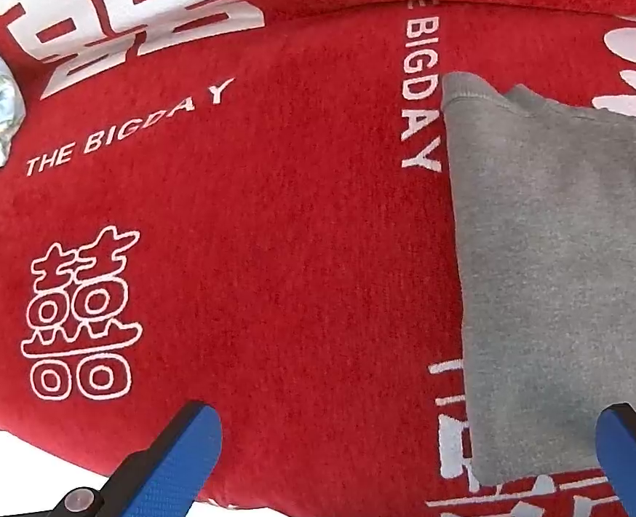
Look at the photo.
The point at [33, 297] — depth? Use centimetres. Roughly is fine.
Its depth is about 45 centimetres.
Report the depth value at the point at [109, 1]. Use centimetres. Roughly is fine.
It's 42 centimetres away.
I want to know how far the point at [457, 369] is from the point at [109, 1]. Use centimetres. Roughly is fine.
Somewhere around 53 centimetres.
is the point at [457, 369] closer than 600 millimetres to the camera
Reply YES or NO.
YES
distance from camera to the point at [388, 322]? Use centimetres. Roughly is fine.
Roughly 34 centimetres from the viewpoint.
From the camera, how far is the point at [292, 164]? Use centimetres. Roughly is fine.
Roughly 40 centimetres.
